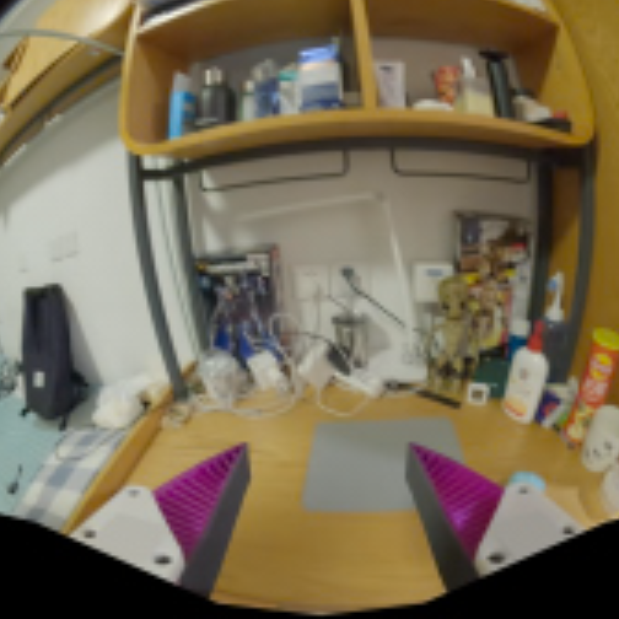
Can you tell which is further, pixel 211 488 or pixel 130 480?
pixel 130 480

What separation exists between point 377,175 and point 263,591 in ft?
2.59

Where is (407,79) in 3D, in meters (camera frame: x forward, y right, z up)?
(0.553, 0.209, 0.515)

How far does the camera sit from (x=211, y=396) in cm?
70.2

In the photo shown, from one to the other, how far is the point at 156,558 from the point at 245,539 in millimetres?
399

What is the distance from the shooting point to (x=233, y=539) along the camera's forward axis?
0.36 meters

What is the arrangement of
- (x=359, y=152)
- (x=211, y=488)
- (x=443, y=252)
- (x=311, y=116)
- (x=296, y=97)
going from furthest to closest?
1. (x=443, y=252)
2. (x=359, y=152)
3. (x=296, y=97)
4. (x=311, y=116)
5. (x=211, y=488)

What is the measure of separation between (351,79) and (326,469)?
67.5cm

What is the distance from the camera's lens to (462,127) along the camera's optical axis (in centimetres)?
40.3

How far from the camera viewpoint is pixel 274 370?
72.0 cm

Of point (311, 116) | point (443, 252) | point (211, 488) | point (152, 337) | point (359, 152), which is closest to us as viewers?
point (211, 488)

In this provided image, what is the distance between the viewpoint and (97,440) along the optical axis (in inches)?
24.41

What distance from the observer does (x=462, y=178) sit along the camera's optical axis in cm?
63.8

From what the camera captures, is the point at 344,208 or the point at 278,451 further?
the point at 344,208

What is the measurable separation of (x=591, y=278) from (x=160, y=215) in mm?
1016

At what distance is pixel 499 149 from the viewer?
1.585ft

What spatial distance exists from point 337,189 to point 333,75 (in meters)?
0.32

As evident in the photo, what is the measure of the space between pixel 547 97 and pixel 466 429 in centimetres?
68.2

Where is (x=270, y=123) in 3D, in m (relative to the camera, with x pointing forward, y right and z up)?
(0.410, -0.058, 0.270)

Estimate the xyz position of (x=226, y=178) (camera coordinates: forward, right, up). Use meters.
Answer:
(0.717, -0.201, 0.317)

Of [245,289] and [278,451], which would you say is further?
[245,289]

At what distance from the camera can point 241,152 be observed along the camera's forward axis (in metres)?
0.57

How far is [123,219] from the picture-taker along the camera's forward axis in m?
0.82
